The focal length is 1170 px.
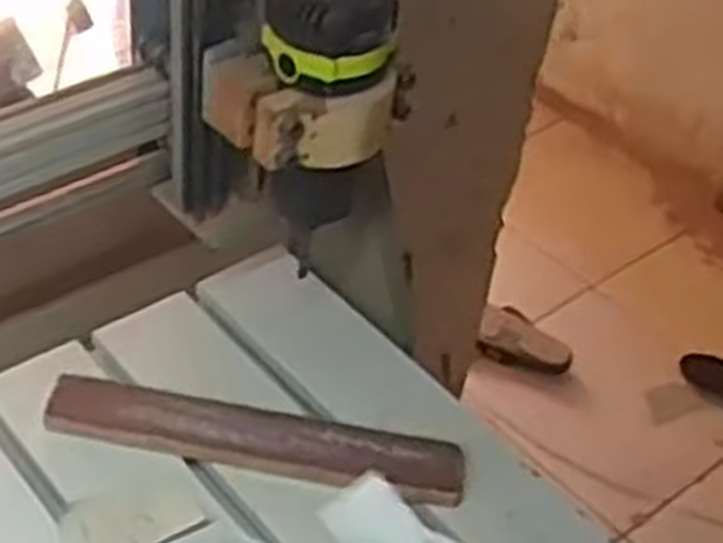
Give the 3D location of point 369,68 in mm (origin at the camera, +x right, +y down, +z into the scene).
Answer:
(4, -124, 732)

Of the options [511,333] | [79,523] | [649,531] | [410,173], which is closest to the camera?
[79,523]

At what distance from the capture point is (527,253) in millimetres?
2169

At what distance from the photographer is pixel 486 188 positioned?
1.571 metres

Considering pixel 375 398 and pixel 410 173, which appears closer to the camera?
pixel 375 398

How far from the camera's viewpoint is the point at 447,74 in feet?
4.597

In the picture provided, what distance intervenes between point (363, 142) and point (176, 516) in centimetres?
28.3

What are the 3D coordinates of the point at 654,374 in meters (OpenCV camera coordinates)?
(0.494, 0.176, 2.060)

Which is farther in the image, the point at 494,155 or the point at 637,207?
the point at 637,207

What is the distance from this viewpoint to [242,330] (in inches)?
37.88

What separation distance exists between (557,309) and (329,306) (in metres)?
1.227

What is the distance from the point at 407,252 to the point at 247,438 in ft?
2.455

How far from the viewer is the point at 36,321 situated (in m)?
1.104

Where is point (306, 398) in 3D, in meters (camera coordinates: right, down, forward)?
(-0.044, 0.099, 0.915)

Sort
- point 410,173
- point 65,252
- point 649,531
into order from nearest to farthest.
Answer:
point 65,252 → point 410,173 → point 649,531

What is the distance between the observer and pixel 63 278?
1100 mm

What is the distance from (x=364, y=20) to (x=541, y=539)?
0.377 m

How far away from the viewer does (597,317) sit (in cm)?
212.7

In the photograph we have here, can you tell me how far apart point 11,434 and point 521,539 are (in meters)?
0.375

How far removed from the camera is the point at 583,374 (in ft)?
6.738

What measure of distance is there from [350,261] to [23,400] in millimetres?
277

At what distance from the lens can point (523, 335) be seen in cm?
203.6

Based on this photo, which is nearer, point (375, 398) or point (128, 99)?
point (128, 99)
